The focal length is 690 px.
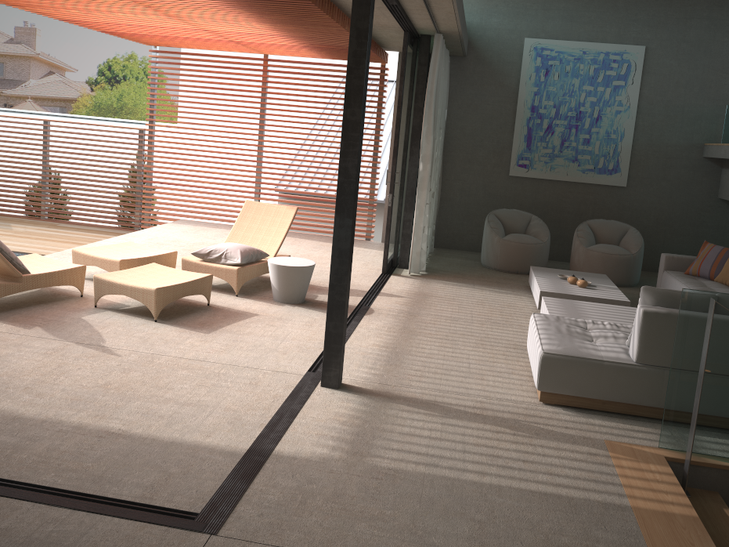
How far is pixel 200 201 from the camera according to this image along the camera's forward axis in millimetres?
11451

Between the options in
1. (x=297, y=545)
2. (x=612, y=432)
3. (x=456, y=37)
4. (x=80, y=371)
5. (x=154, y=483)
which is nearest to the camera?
(x=297, y=545)

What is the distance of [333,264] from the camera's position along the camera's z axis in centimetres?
453

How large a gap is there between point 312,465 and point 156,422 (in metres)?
0.99

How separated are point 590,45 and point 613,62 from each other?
424 mm

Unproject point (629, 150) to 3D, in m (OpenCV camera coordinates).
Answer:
(3.91, -1.81, 10.07)

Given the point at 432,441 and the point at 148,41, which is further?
the point at 148,41

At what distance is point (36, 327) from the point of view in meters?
5.47

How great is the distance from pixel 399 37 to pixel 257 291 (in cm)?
393

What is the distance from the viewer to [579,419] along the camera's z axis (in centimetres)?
454

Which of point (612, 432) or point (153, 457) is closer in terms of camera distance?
point (153, 457)

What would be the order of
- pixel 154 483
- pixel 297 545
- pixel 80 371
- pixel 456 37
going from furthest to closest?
pixel 456 37 → pixel 80 371 → pixel 154 483 → pixel 297 545

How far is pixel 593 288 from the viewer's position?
748 centimetres

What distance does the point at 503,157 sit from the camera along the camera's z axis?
10.4m

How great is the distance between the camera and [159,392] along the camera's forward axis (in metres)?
4.44

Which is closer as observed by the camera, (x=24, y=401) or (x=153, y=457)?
(x=153, y=457)

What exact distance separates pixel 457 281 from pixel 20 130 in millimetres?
16507

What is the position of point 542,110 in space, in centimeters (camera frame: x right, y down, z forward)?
(266, -243, 1017)

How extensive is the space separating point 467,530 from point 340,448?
36.1 inches

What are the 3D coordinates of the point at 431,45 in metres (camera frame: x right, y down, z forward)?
(0.93, -3.14, 9.34)

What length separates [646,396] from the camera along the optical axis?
4567mm

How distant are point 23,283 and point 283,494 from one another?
3.64 m

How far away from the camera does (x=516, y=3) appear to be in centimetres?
997
